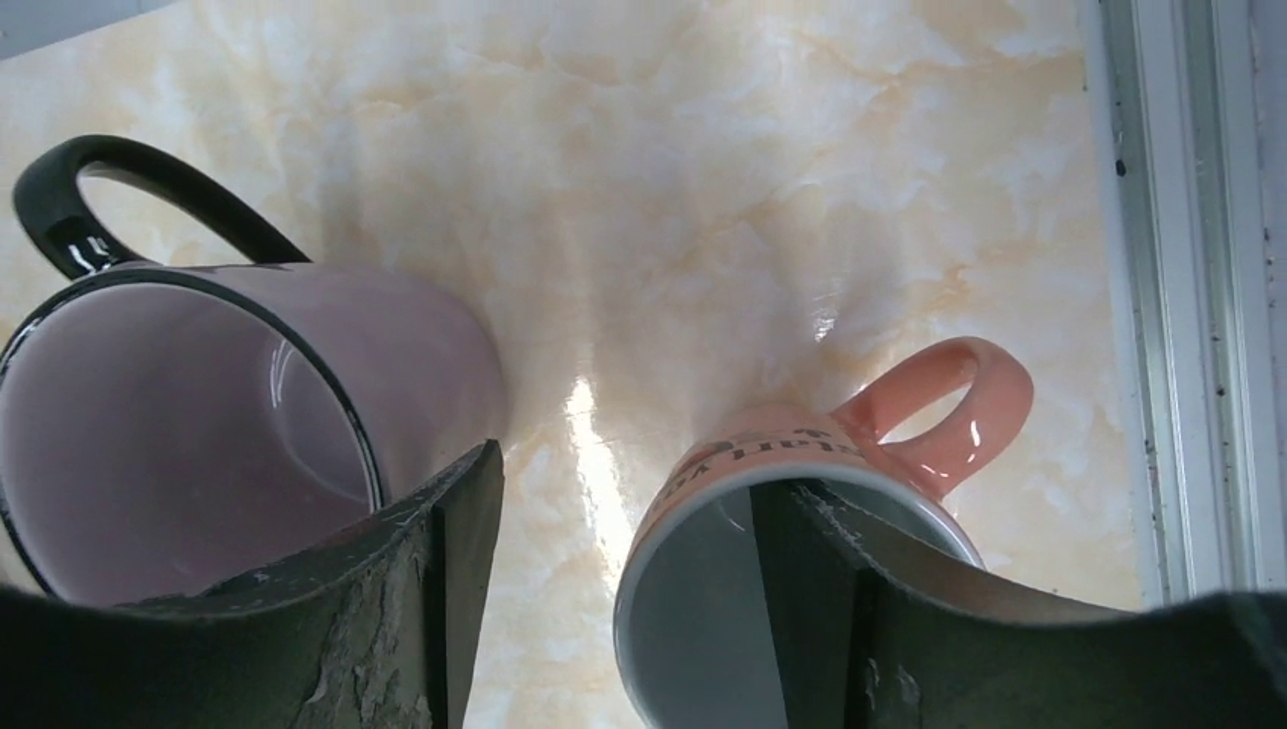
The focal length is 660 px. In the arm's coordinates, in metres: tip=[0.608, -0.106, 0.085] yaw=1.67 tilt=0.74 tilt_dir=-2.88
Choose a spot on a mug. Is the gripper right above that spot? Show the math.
Mug: at (689, 615)
Going straight down, the gripper lands at: (654, 410)
Error right in the image ≈ 0.016 m
Error up in the image ≈ -0.028 m
Image right, in the arm's axes = (cos(yaw), sin(yaw)) = (cos(1.67), sin(1.67)) = (-0.099, 0.995)
Image up, in the arm's axes = (-sin(yaw), cos(yaw)) = (-0.995, -0.099)
Move = error right · image right + error up · image up = 0.016 · (-0.099, 0.995) + (-0.028) · (-0.995, -0.099) = (0.026, 0.019) m
Goal = tip + move = (0.608, -0.106) + (0.026, 0.019) = (0.634, -0.087) m
Length of the move = √(0.026² + 0.019²) = 0.032 m
Lined up (within 0.02 m)? 0.032 ≥ 0.02, so no
